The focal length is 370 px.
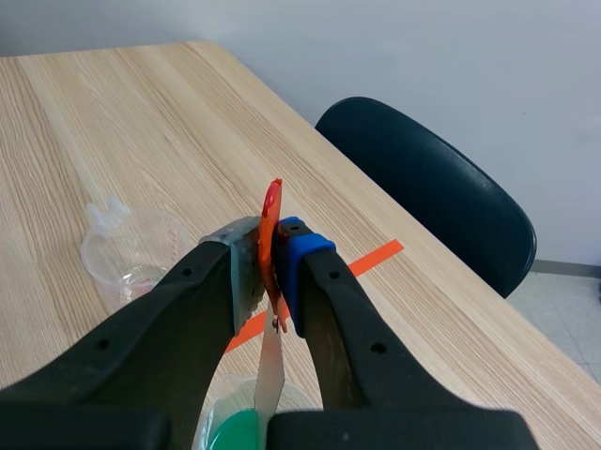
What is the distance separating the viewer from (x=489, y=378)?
1.379 ft

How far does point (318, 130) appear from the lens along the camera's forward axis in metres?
0.694

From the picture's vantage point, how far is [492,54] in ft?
2.860

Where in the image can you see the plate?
(270,375)

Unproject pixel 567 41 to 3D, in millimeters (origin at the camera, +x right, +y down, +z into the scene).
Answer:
(613, -427, 852)

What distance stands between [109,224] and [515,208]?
1.726ft

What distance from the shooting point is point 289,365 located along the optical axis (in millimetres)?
384

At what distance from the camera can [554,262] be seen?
154.4cm

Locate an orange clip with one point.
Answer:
[270,214]

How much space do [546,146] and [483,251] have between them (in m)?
0.755

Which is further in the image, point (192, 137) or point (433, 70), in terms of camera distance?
point (433, 70)

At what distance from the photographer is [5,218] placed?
1.391 ft

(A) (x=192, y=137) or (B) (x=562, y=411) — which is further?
(A) (x=192, y=137)

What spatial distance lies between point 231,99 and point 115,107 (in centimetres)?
20.0

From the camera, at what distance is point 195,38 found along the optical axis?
0.823 m

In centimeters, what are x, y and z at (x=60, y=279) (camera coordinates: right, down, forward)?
(-26.4, 6.1, 39.0)

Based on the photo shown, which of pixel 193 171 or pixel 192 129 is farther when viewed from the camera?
pixel 192 129

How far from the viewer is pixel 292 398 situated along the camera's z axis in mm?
360

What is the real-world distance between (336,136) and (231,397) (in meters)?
0.489

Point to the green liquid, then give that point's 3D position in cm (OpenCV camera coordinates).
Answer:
[234,429], at (-6.0, 17.3, 30.4)
